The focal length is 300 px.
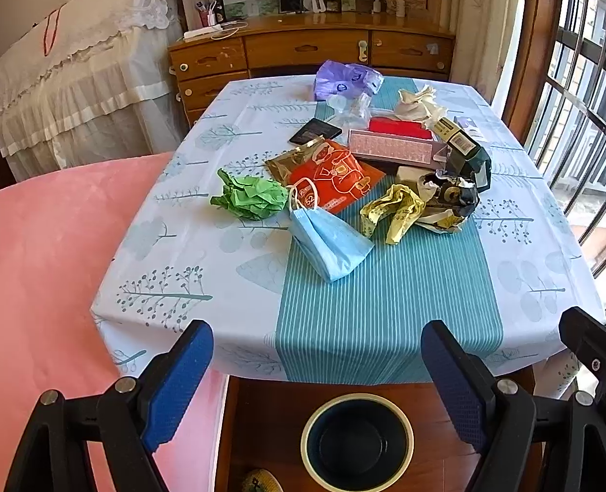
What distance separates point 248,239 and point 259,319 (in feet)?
0.341

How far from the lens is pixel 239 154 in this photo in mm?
461

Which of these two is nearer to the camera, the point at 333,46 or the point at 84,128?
the point at 333,46

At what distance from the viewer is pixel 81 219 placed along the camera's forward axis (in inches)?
23.87

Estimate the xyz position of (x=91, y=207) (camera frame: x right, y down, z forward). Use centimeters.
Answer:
(-55.0, -9.9, 63.2)

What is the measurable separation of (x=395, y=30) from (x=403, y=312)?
1087 mm

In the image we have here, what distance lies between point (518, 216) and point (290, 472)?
2.744 ft

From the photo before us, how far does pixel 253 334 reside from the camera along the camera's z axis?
0.275m

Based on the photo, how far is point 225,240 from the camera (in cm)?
35.0

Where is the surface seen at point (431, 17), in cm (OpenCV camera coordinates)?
(60.2, -109.4, 101.9)

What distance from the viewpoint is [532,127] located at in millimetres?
792

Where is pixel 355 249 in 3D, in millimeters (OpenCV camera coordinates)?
(56, 3, 314)

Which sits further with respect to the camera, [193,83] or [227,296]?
[193,83]

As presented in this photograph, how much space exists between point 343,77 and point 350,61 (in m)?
0.586

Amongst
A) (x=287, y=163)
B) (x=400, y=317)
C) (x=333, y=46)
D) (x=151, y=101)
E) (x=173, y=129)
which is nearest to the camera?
(x=400, y=317)

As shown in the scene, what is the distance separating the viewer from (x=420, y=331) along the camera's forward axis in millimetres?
261

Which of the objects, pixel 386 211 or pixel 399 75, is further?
pixel 399 75

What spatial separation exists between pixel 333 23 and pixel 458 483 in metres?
1.618

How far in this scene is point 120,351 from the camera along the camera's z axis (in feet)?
1.072

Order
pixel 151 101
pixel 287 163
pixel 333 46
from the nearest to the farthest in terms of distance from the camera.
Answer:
1. pixel 287 163
2. pixel 333 46
3. pixel 151 101

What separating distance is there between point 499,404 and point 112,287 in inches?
15.35

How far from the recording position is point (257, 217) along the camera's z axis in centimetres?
36.2

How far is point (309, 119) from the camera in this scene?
0.517 meters
